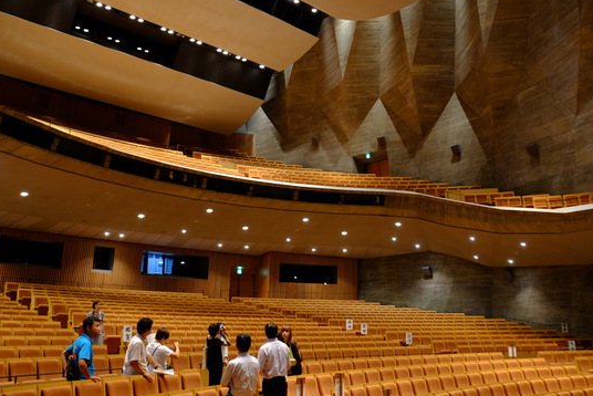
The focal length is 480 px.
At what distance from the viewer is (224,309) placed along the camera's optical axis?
40.3 ft

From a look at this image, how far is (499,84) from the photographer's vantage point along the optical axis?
14779mm

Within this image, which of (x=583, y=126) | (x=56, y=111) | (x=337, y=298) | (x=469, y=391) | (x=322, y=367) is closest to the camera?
(x=469, y=391)

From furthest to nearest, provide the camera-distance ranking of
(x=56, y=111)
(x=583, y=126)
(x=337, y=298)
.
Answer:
(x=337, y=298) > (x=56, y=111) > (x=583, y=126)

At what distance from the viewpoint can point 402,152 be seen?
18040 mm

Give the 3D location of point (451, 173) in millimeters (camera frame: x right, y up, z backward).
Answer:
(5238, 844, -16499)

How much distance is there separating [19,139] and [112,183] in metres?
2.34

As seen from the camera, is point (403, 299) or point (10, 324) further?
point (403, 299)

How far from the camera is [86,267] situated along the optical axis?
14.6m

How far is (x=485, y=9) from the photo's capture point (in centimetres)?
1467

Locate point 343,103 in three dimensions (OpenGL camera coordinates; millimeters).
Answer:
(1837, 3715, -19009)

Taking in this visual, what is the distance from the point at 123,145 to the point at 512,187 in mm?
11448

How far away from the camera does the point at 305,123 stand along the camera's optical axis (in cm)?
2051

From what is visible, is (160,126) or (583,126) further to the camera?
(160,126)

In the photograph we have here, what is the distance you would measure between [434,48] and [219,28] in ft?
24.3

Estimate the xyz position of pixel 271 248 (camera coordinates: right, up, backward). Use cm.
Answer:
(-90, -179, -1733)

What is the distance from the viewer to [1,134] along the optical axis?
28.6 ft

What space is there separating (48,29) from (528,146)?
1368 centimetres

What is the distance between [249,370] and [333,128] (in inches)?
675

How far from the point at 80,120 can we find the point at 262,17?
7.07 m

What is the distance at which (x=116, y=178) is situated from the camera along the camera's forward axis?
10.9 meters

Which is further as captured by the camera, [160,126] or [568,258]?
[160,126]

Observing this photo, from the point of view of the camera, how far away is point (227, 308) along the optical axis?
12713 mm
